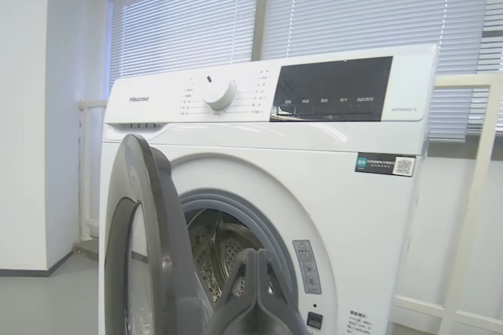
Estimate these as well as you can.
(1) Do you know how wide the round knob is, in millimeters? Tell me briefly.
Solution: 43mm
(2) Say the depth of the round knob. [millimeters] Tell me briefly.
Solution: The depth is 421mm.
